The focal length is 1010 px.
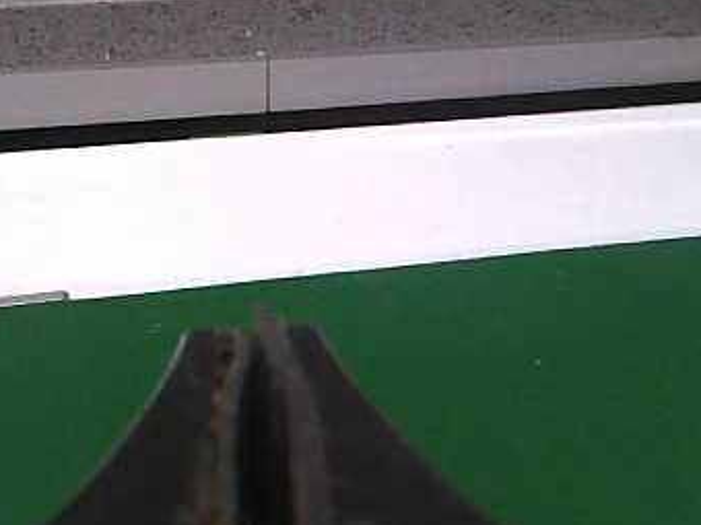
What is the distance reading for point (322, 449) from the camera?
0.294ft

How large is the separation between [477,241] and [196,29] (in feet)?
0.610

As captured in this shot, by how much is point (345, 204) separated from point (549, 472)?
229mm

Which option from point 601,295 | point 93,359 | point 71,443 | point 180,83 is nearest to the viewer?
point 71,443

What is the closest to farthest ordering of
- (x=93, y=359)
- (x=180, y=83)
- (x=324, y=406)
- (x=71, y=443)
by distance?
(x=324, y=406) → (x=71, y=443) → (x=93, y=359) → (x=180, y=83)

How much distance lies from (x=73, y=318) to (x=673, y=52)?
0.404 m

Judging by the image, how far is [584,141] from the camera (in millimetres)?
603

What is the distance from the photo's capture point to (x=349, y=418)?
9.7 centimetres

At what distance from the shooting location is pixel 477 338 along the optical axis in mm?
395

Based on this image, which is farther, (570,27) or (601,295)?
(570,27)

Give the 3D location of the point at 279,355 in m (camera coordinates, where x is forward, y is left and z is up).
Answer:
(0.111, 0.008, -0.010)

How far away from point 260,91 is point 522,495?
308 millimetres

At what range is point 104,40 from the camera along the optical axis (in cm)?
52.3

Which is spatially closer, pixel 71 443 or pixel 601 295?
pixel 71 443

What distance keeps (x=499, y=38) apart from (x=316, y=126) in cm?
11.7

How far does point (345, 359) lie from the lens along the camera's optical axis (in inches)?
15.10

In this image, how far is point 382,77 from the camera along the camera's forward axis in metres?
0.588

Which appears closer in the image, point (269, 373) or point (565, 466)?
point (269, 373)

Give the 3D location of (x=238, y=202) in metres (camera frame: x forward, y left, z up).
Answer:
(0.545, 0.061, 0.032)

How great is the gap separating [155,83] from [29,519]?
0.972 ft

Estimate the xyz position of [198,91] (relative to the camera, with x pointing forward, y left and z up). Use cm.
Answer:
(56.9, 8.6, 9.8)

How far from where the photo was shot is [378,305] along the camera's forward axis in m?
0.403

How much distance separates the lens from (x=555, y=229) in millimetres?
546
